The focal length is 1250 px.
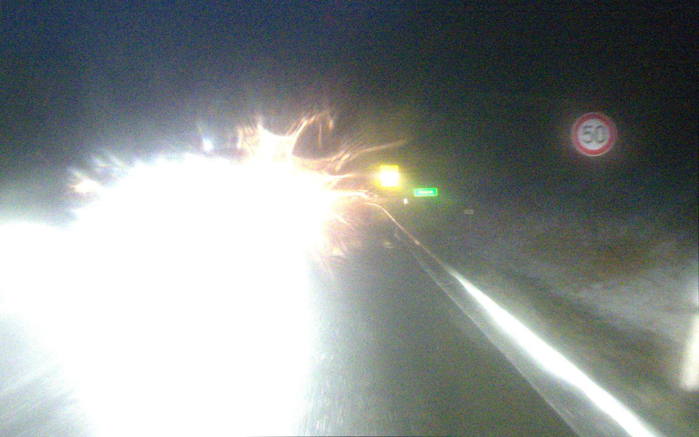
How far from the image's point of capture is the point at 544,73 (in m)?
17.2

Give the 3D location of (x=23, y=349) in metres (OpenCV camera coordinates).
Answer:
(-3.11, 1.29, 11.98)

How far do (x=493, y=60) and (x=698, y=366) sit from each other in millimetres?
8919

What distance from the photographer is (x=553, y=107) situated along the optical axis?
56.5ft

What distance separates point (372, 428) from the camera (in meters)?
8.12

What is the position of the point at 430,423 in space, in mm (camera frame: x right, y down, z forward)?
(551, 1370, 8210)

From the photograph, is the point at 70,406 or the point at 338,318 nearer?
the point at 70,406

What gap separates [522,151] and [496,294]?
6.66 feet

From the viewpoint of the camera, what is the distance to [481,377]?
10.5m

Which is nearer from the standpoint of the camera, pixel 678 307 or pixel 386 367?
pixel 678 307

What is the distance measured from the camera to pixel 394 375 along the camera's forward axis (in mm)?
10420

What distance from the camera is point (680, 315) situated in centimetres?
898

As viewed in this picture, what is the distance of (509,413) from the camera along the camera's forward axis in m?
8.70

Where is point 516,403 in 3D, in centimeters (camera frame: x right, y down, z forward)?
(123, 137, 906)

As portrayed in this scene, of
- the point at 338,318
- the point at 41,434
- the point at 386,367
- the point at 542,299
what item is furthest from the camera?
the point at 542,299

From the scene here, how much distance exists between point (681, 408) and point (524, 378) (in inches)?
98.6

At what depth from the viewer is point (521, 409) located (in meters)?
8.84

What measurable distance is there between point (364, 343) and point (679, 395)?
169 inches

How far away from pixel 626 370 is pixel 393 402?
6.36ft

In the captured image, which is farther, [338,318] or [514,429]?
[338,318]

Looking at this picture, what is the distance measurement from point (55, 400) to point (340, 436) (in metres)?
2.34

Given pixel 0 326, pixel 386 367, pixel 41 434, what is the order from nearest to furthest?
pixel 41 434
pixel 386 367
pixel 0 326

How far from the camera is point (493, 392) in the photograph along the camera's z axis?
9545 millimetres
